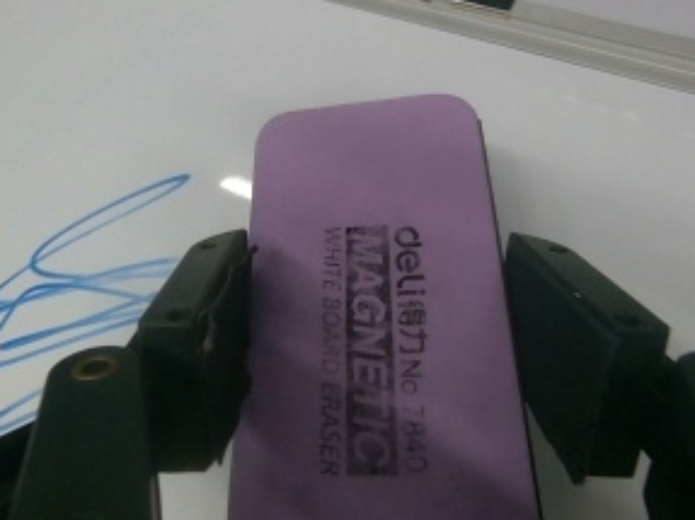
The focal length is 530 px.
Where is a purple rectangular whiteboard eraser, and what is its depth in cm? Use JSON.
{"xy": [378, 448], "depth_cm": 7.8}
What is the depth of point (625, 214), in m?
0.130
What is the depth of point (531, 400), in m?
0.083
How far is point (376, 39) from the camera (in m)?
0.167
